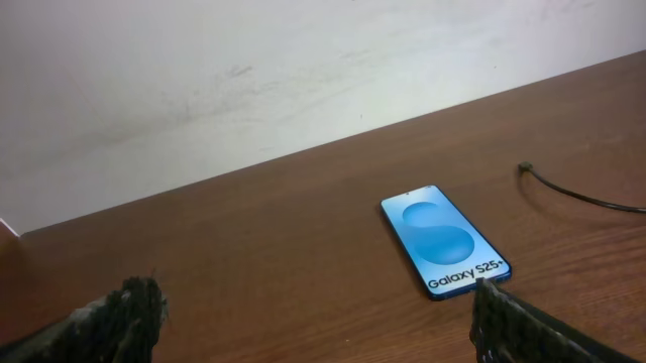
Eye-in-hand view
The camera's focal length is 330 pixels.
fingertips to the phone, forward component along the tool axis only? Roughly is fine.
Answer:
178mm.
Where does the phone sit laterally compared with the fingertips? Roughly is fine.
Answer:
125mm right.
